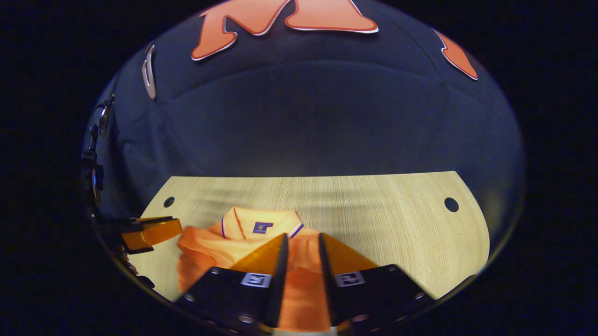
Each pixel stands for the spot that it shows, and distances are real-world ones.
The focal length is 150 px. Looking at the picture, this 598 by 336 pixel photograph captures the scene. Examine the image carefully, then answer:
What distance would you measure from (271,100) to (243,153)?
176mm

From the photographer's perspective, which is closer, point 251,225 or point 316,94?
point 316,94

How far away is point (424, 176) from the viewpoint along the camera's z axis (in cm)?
32.9

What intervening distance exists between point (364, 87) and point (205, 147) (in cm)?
41.7

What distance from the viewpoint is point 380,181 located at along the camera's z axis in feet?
1.165

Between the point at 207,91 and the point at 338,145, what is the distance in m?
0.319

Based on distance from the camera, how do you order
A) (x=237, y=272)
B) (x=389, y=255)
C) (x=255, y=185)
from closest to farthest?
1. (x=237, y=272)
2. (x=389, y=255)
3. (x=255, y=185)

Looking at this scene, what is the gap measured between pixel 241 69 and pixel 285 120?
14.8 cm

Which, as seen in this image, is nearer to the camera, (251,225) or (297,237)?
(297,237)

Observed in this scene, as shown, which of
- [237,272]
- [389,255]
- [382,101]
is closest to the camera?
[237,272]

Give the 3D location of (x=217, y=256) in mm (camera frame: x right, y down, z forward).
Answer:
(-161, 190, 217)

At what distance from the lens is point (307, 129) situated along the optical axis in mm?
289

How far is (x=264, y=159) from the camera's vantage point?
0.371 m

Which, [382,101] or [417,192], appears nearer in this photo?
[382,101]

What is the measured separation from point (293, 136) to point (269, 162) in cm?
11.1

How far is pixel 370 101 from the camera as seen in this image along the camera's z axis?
0.220m

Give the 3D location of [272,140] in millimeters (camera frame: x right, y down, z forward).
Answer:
(-60, -78, 321)

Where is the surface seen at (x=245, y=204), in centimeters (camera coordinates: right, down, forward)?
(-13.3, 9.2, 34.8)

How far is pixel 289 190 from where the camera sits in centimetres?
37.5

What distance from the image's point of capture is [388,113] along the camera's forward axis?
0.229 m

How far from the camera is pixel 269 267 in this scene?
81mm

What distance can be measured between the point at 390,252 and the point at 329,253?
19.0cm

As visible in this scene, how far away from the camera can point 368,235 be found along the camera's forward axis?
0.239 m
